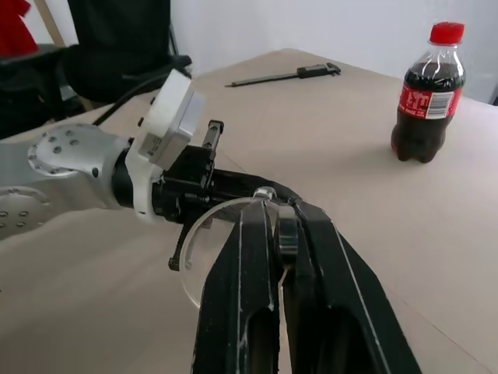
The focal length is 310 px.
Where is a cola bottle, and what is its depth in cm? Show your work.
Pixel: (434, 81)
Edge pixels: (411, 158), (451, 22)
Apparent size = √((451 - 411)² + (158 - 22)²) = 142 px
Physical size ≈ 14.5 cm
Depth = focal length × physical size / apparent size = 310 × 14.5 / 142 = 31.7 cm
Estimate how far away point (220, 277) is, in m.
0.06
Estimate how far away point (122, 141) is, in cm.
23.5
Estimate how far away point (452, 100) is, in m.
0.32
